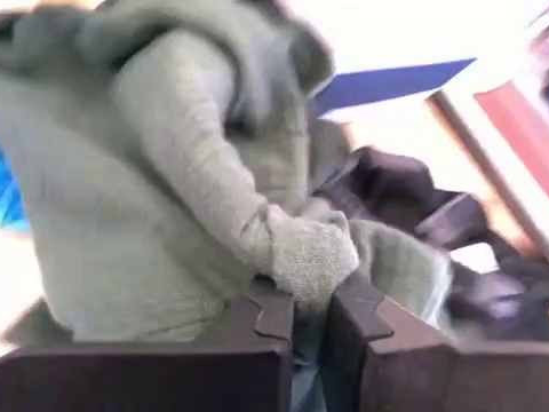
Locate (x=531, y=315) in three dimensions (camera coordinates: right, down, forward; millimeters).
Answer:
(238, 101, 345)

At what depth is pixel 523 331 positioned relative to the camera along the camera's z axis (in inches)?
13.12

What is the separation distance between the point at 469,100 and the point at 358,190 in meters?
2.309

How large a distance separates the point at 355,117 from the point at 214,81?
12.53 inches

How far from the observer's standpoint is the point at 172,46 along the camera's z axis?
0.378 feet

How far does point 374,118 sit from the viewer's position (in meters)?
0.438

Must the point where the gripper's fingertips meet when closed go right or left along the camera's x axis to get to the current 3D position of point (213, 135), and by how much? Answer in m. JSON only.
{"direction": "left", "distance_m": 0.025}

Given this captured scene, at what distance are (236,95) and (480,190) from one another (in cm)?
41.0

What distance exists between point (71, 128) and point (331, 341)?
4.11 inches

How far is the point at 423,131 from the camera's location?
18.05 inches

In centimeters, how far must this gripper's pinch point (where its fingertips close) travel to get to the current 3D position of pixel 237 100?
6.2

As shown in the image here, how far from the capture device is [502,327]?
1.015ft

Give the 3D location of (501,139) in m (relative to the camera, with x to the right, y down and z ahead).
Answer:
(1.331, -0.393, 2.190)

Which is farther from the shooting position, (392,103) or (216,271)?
(392,103)

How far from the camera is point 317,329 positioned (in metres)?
0.083

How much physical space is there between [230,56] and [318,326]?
0.300ft

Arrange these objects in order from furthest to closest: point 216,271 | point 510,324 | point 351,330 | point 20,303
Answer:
point 510,324, point 20,303, point 216,271, point 351,330

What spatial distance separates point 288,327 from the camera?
64 millimetres

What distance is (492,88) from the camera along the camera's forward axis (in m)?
2.443

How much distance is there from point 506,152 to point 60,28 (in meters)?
2.473

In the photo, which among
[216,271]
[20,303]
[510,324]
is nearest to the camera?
[216,271]

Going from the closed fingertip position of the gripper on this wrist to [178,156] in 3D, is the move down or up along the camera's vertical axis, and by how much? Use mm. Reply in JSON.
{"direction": "up", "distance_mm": 33}

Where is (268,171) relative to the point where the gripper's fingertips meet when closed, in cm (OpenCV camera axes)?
(-1.0, -3.1, 2.0)

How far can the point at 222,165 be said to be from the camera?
0.331 ft

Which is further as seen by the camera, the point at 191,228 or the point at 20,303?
the point at 20,303

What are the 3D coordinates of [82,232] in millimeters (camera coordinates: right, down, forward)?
(-60, 8, 114)

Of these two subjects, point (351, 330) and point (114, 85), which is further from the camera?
point (114, 85)
